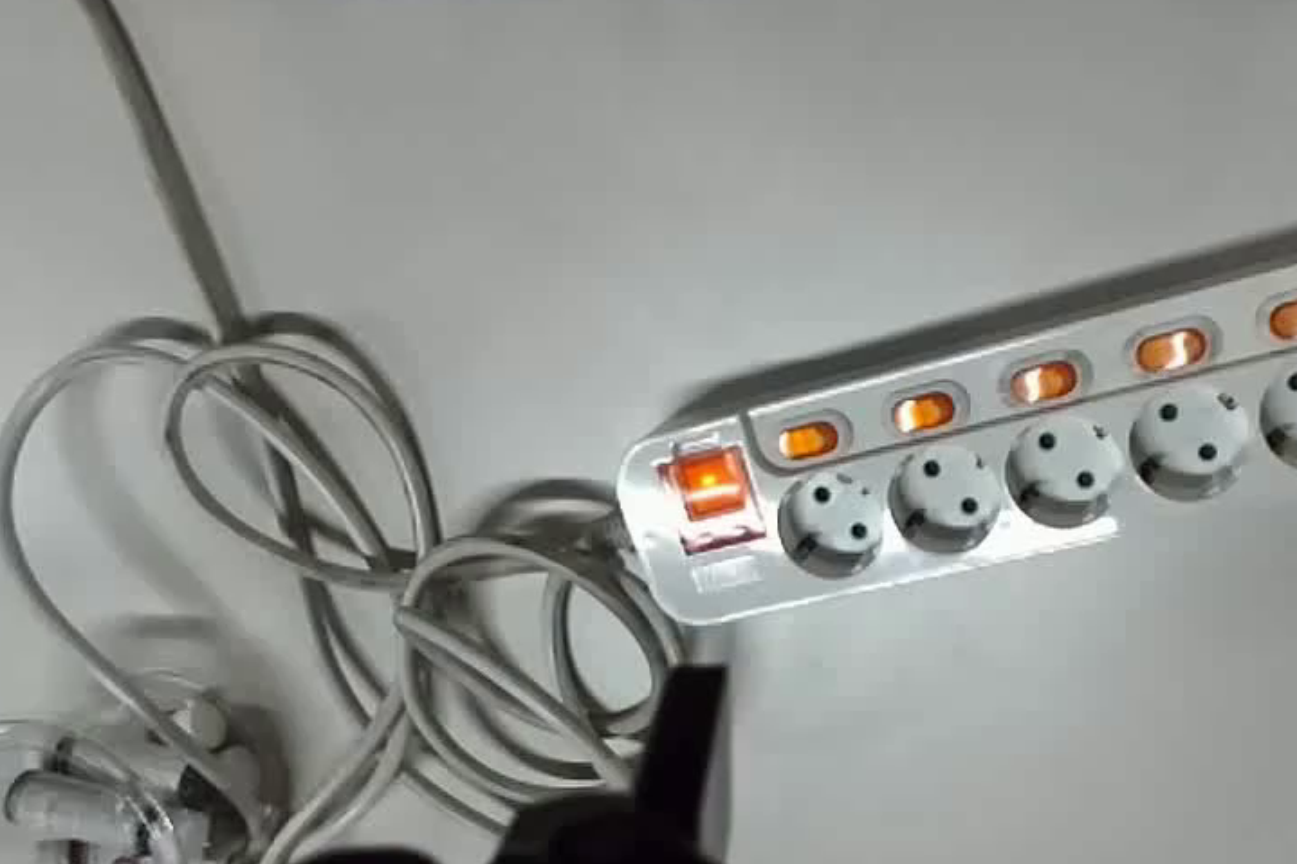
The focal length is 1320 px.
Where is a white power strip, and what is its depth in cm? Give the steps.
Location: (1265, 388)
Edges: (1073, 316), (1121, 533)
Size in the image = sqrt((1121 - 1073)**2 + (533 - 316)**2) = 222 px
Physical size ~ 7.6 cm
Distance = focal length * physical size / size in the image = 1320 * 7.6 / 222 = 45.2 cm
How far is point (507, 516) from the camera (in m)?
0.540
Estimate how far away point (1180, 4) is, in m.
0.430
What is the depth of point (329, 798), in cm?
57.0
